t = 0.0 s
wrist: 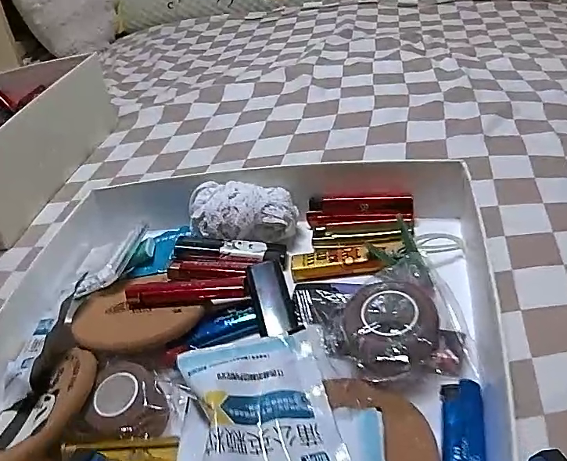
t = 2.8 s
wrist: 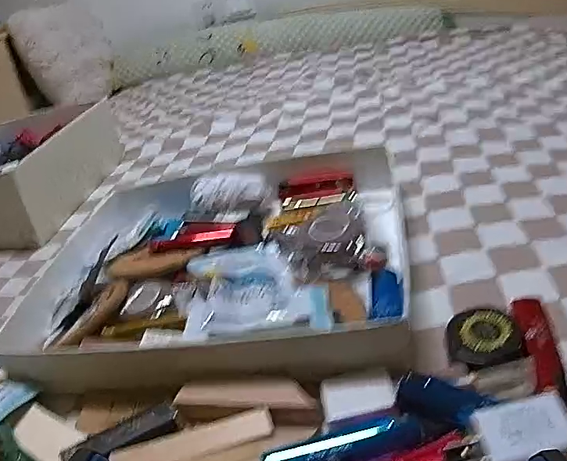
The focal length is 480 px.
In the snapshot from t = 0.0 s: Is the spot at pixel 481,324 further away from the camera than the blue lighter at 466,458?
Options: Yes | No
Yes
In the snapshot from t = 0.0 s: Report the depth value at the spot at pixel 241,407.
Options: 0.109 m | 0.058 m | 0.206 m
0.206 m
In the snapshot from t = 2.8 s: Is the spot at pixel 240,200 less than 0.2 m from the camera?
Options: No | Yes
No
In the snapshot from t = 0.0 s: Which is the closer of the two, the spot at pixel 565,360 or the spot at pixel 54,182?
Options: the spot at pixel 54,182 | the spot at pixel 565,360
the spot at pixel 565,360
